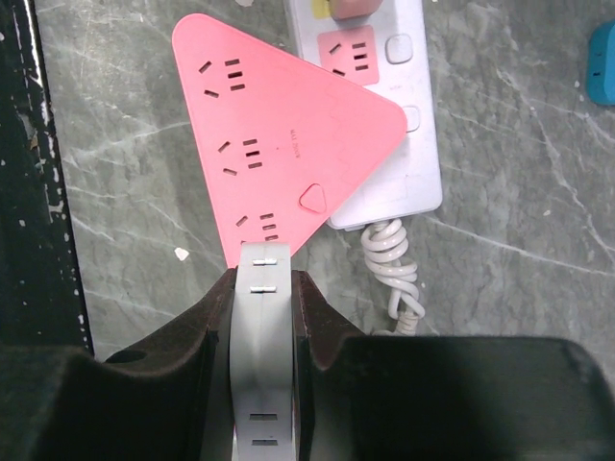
Can you tell me which is farther away, point 341,38 or point 558,141?
=> It's point 558,141.
What depth would a depth sensor at the camera report for point 88,35?
=> Point 88,35 sits about 25.4 cm away.
How far away does point 356,295 sit from the point where this was shot?
=> Roughly 31.9 cm.
